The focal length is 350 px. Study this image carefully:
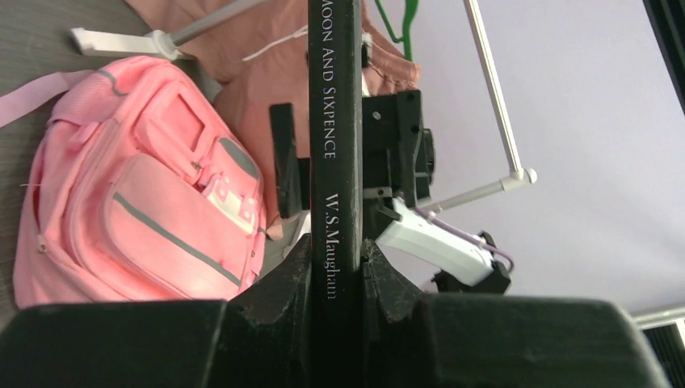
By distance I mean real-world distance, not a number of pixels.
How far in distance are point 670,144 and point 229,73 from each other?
0.97m

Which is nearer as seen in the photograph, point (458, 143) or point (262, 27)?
point (262, 27)

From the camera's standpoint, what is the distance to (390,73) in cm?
56.4

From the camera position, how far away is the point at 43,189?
348 mm

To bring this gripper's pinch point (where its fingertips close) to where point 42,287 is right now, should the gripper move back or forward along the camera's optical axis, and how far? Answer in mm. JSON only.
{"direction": "forward", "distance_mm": 172}

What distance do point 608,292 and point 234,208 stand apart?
0.89 meters

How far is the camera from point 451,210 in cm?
90.4

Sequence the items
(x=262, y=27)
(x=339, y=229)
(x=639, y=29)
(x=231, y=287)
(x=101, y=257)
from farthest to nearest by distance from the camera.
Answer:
1. (x=639, y=29)
2. (x=262, y=27)
3. (x=231, y=287)
4. (x=101, y=257)
5. (x=339, y=229)

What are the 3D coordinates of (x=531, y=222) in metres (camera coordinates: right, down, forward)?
(0.469, 0.065, 0.861)

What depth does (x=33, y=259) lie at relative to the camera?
12.62 inches

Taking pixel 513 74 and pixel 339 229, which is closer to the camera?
pixel 339 229

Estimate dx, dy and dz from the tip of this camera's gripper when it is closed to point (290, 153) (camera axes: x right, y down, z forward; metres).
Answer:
(-0.041, -0.054, 0.142)

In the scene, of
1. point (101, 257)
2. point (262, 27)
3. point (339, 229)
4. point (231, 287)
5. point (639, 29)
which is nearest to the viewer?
point (339, 229)

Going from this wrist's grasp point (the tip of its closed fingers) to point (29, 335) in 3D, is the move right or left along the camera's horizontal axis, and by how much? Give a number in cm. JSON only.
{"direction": "left", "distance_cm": 2.6}

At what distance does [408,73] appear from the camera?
0.56 metres

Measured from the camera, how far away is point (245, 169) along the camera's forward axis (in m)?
0.65

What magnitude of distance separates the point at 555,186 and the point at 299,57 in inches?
26.21

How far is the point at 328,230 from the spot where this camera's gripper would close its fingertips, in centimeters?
4.3

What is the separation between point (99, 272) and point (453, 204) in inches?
23.91

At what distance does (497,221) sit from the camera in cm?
88.0

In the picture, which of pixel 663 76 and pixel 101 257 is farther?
pixel 663 76

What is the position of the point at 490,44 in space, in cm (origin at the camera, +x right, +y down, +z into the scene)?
(35.3, -36.2, 82.4)

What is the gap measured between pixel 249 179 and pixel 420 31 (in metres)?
0.57

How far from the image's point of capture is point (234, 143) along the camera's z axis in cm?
64.4

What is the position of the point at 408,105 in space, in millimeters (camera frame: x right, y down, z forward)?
(58, -80, 305)

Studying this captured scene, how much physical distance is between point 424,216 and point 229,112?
440mm

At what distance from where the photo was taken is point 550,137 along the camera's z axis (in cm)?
82.3
